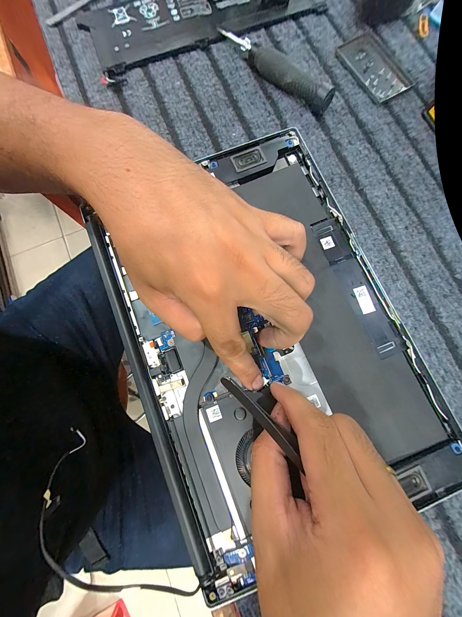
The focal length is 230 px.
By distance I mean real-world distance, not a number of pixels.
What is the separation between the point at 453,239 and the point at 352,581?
0.827 feet

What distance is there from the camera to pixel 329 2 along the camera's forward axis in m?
0.253

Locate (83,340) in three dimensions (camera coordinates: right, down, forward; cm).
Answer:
(-27.3, 5.9, 41.7)

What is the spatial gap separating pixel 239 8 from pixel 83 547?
2.378 feet

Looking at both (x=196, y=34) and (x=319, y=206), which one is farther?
(x=196, y=34)

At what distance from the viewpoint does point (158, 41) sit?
242 millimetres

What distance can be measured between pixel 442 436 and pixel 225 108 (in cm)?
34.6

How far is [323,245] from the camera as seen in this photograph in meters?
0.193

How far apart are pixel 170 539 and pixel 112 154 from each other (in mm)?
538

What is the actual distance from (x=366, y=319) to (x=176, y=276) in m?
0.156

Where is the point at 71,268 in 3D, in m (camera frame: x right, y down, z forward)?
(-0.316, -0.079, 0.448)

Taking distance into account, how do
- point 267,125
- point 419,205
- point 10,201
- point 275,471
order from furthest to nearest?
point 10,201
point 267,125
point 419,205
point 275,471

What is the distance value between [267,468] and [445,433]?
0.466ft

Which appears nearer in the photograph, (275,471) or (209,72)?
(275,471)

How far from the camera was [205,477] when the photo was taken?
166 millimetres

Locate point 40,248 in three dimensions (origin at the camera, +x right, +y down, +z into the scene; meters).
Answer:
(-0.894, -0.279, 1.059)

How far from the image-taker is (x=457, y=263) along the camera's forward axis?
197 millimetres

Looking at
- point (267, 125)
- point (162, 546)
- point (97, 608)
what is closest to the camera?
point (267, 125)

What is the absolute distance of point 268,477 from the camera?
12.3 centimetres

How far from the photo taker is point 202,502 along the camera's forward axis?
0.162m

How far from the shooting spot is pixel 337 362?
0.577 ft

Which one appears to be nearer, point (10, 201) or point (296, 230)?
point (296, 230)

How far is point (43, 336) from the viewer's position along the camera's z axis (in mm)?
392
